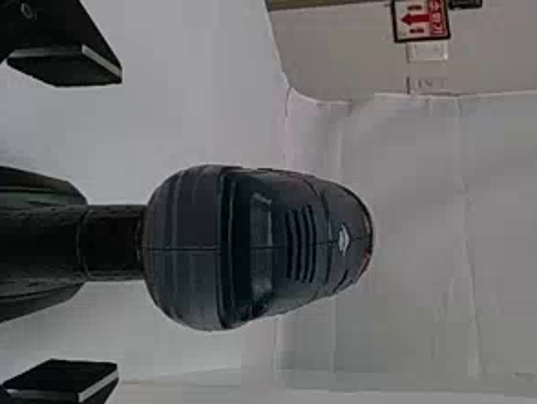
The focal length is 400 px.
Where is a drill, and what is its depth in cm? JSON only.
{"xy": [258, 247], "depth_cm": 9.3}
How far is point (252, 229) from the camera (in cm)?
9.3
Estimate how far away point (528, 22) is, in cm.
119.3
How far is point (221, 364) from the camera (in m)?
0.49
